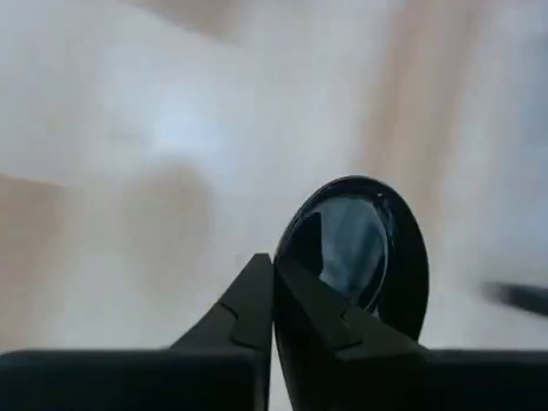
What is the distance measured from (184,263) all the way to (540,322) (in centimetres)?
30.1

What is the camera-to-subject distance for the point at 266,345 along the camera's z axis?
61mm

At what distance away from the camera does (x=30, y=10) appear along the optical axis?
12.4cm

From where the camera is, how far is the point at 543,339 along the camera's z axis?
329mm

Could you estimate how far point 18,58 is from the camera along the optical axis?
0.123m

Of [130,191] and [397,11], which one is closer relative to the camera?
[130,191]

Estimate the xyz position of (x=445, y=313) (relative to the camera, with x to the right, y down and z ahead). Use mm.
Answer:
(110, 69, 260)

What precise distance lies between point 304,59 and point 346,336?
150 millimetres

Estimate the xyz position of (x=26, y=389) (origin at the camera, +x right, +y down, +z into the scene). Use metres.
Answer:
(-0.023, 0.017, 0.034)

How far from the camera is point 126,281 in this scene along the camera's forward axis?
0.150 metres

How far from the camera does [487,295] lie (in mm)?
282

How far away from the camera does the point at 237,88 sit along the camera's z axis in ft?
0.549

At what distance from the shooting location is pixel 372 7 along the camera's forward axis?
20.1 cm

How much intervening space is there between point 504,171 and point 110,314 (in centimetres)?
26.4

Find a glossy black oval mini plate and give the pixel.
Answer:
(360, 252)

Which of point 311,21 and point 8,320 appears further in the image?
point 311,21

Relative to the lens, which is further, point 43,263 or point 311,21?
point 311,21

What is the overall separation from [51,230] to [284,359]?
3.86 inches
